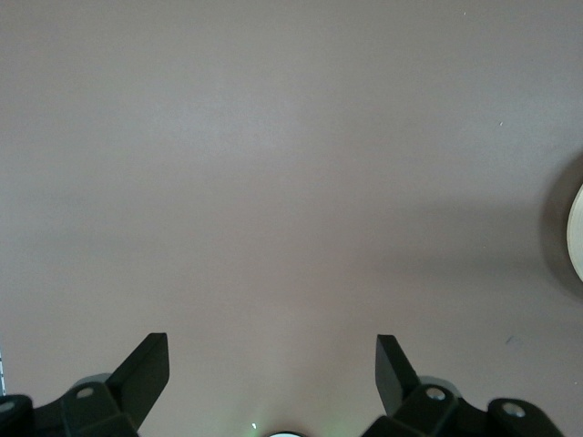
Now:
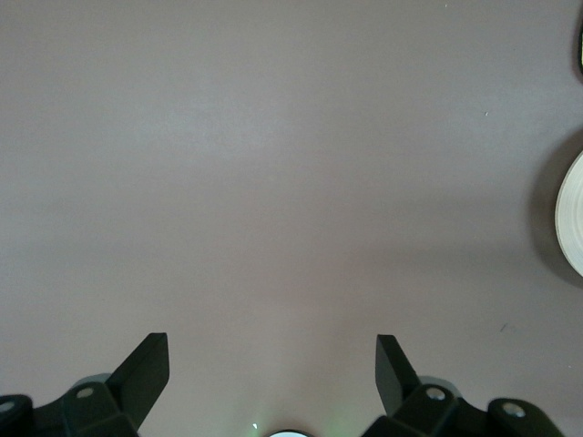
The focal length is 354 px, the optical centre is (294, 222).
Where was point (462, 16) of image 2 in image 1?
[480, 25]
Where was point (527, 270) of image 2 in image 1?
[536, 283]
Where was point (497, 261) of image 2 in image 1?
[506, 273]
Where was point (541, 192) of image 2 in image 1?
[553, 205]
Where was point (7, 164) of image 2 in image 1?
[23, 154]
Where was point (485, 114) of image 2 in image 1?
[500, 124]
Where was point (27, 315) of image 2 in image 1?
[35, 303]
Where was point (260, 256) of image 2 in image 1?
[267, 256]
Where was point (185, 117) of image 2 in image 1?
[199, 115]
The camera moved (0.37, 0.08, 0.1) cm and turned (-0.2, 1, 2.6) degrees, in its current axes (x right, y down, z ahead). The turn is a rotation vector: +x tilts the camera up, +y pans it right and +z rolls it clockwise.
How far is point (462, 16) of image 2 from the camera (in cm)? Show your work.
In image 1: (480, 25)
Lens distortion: small
With the camera's turn undone = (480, 25) rotated by (0.2, -1, -2.6) degrees = (463, 17)
Disparity in x = 463 - 462 = 1 px, too small to triangulate
Estimated depth ~ 55.1 cm
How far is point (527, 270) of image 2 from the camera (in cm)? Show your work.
In image 1: (536, 283)
Lens distortion: small
With the camera's turn undone = (536, 283) rotated by (0.2, -1, -2.6) degrees = (529, 270)
Disparity in x = 529 - 527 = 2 px, too small to triangulate
Estimated depth ~ 61.5 cm
